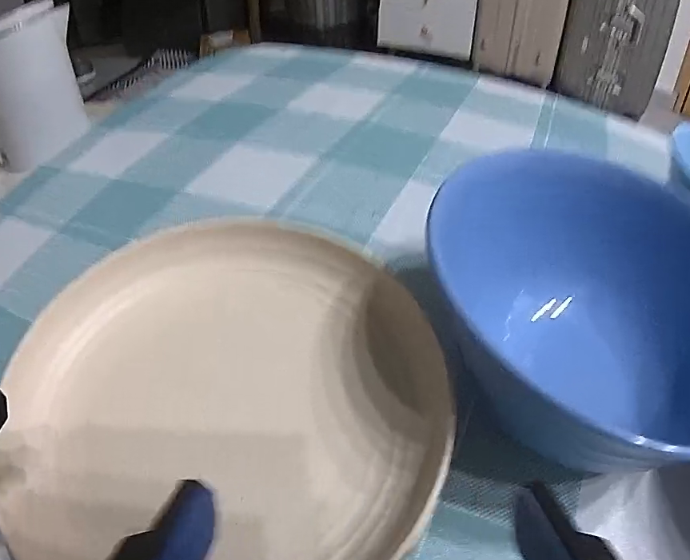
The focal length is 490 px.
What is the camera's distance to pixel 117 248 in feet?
1.074

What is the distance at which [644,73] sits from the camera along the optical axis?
4.803ft

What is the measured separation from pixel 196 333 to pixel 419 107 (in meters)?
0.348

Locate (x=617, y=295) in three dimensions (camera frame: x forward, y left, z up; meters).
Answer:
(0.252, -0.157, -0.004)

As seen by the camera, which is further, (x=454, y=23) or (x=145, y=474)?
(x=454, y=23)

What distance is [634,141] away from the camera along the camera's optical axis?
0.471 meters

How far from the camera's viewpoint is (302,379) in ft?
0.754

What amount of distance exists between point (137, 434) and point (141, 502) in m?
0.035

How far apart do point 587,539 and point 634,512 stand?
155mm

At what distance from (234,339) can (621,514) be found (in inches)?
8.42

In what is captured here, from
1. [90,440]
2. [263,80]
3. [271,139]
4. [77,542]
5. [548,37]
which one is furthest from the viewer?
[548,37]

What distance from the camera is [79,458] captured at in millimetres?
196

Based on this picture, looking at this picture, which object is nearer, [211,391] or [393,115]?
[211,391]

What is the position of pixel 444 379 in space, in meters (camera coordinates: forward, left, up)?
(0.193, -0.040, -0.040)

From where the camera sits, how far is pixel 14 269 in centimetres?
32.1

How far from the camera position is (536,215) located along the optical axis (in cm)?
24.8

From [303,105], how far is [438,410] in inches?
15.11

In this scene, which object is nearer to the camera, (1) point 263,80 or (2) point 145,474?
(2) point 145,474

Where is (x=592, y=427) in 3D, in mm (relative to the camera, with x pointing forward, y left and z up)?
(130, -76, -43)

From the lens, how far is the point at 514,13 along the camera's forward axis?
5.103ft

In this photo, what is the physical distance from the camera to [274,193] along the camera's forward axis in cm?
36.3

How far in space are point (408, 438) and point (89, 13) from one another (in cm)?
305.0

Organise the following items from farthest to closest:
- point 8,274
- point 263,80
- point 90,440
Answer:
point 263,80 > point 8,274 > point 90,440
